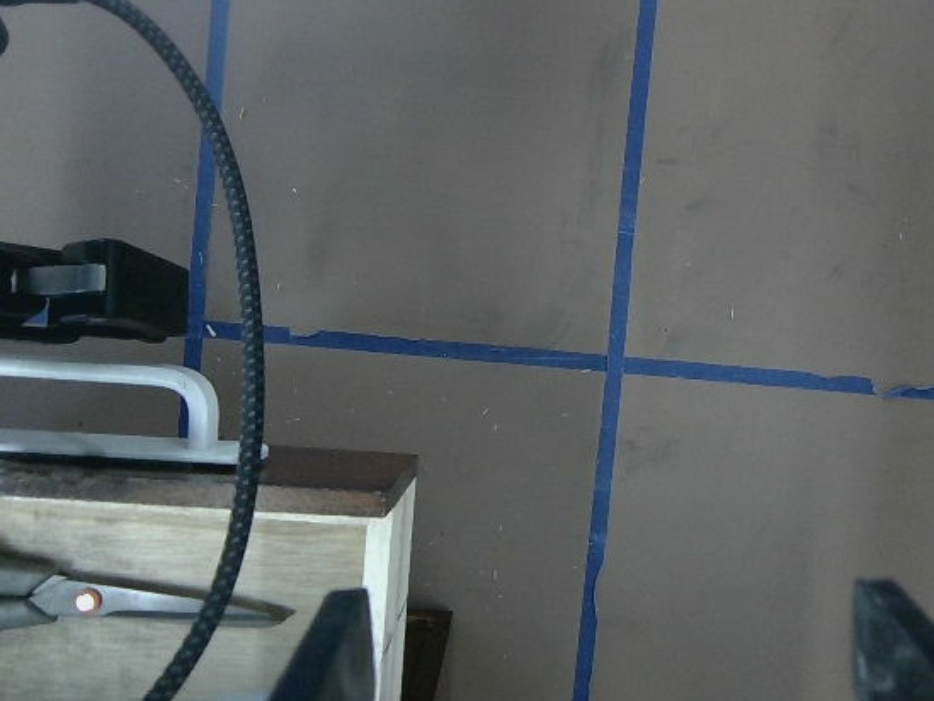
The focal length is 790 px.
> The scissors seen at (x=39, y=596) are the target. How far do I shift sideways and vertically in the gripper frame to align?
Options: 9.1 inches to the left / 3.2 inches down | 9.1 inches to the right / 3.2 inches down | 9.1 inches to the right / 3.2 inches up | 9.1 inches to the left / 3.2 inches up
9.1 inches to the left / 3.2 inches down
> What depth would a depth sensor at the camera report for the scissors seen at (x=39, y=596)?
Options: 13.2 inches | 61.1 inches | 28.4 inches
13.2 inches
